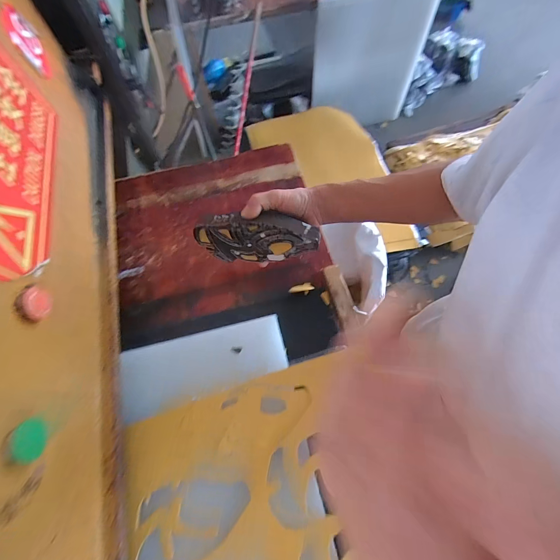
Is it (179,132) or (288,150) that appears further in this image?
(179,132)

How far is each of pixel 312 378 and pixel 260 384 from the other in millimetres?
86

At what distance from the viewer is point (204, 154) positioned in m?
1.825

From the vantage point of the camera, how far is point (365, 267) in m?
1.225

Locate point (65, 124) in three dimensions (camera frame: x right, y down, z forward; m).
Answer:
(-0.390, -0.283, 0.529)

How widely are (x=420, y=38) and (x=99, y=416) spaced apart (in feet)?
7.755

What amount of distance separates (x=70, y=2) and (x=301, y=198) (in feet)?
1.986

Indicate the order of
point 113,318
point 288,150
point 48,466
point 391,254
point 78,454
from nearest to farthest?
point 48,466, point 78,454, point 113,318, point 288,150, point 391,254

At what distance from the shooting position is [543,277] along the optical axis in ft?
0.730

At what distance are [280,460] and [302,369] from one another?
0.442 ft

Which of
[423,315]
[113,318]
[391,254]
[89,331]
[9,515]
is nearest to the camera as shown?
[9,515]

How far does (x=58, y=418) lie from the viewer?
1.126ft

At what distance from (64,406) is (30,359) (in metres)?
0.075

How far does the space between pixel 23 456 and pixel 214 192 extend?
1.781 ft

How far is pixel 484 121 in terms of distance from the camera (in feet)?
5.629

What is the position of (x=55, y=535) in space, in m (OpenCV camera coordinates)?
(-0.236, 0.269, 0.305)

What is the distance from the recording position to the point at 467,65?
2.030 meters

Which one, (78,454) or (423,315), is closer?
(78,454)

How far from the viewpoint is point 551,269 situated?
0.714 feet

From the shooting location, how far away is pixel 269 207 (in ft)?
1.423

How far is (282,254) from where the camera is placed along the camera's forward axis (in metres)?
0.486

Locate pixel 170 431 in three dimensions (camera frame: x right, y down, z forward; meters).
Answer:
(-0.166, 0.230, 0.439)

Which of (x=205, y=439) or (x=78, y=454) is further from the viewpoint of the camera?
(x=205, y=439)
